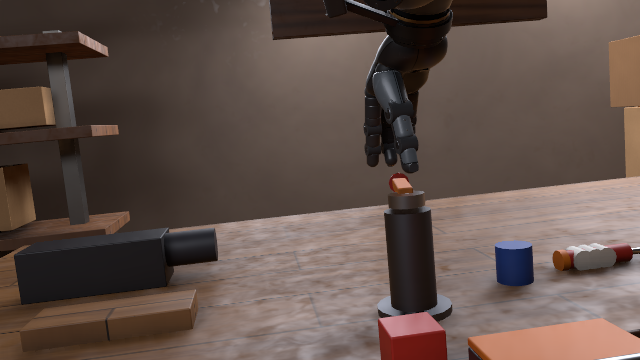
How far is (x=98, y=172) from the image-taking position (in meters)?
2.493

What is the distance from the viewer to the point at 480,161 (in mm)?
2724

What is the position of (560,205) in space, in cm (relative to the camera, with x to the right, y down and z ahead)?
(53.9, 5.7, 123.7)

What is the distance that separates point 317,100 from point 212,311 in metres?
1.934

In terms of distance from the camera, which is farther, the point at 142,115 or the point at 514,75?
the point at 514,75

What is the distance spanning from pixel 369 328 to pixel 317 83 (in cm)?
204.8

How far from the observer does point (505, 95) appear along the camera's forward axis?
106.57 inches

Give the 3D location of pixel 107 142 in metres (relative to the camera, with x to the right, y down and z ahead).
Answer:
(-0.956, -0.169, 2.485)

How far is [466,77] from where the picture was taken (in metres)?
2.672

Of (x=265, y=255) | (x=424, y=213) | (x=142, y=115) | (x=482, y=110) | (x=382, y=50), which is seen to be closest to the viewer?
(x=382, y=50)

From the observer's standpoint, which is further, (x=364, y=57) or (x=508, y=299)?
(x=364, y=57)

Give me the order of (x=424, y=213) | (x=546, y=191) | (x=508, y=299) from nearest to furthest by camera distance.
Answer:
1. (x=424, y=213)
2. (x=508, y=299)
3. (x=546, y=191)

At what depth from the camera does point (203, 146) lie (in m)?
2.542

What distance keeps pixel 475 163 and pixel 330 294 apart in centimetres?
211.0

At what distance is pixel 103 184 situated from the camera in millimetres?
2501

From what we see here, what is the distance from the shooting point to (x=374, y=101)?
2.048 feet

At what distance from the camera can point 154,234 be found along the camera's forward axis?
89.9cm

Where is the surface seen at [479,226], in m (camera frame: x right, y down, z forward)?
(0.318, 0.093, 1.101)

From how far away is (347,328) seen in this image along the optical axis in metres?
0.637

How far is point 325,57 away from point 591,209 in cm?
164.0

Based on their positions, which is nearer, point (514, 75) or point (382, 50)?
point (382, 50)

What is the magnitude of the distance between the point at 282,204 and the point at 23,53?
1.266 m

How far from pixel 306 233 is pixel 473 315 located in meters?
0.585
